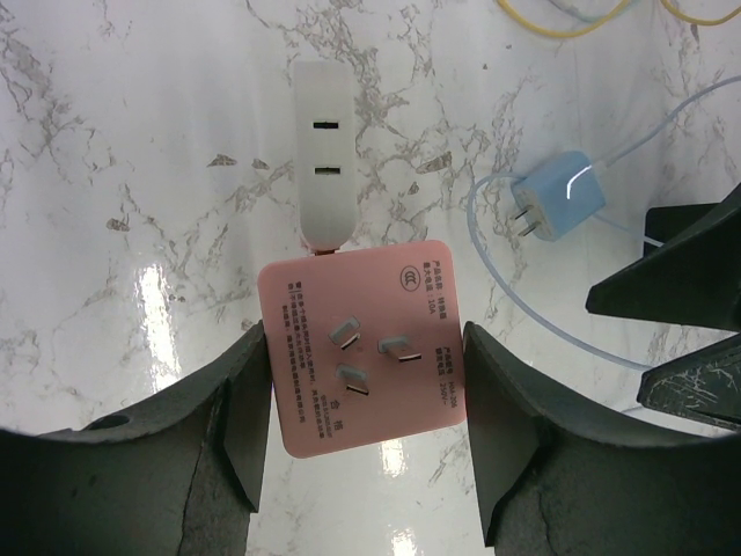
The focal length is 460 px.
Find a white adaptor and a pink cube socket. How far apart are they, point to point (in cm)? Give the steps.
White adaptor: at (323, 151), depth ≈ 12.5 cm
Pink cube socket: at (359, 348), depth ≈ 13.6 cm
Offset in the image plane ≈ 5.7 cm
Depth offset = 13.6 - 12.5 = 1.1 cm
Distance = sqrt(offset in the image plane^2 + depth offset^2) = sqrt(5.7^2 + 1.1^2) = 5.8 cm
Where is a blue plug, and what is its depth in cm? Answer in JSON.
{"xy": [562, 200], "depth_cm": 27.7}
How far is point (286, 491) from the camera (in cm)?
27.1
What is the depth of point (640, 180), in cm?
33.5
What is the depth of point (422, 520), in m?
0.302
